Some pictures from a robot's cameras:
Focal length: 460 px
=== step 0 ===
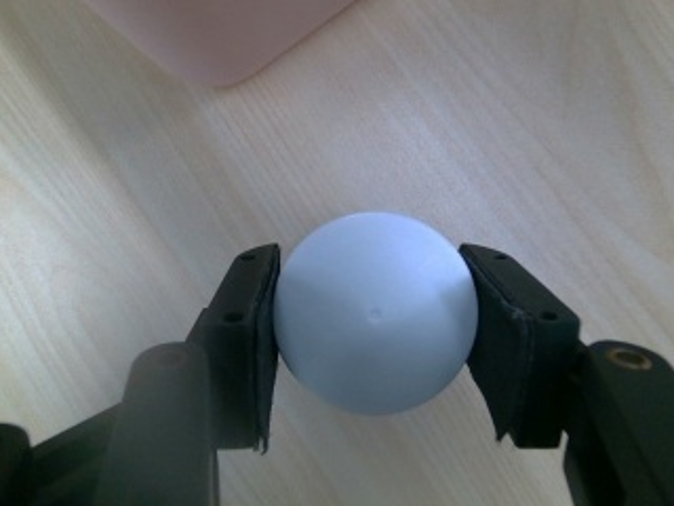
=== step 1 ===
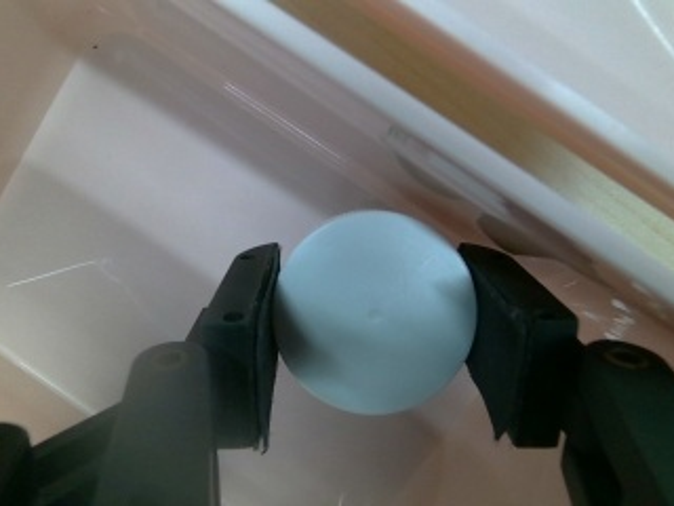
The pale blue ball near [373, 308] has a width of 3.9 centimeters.
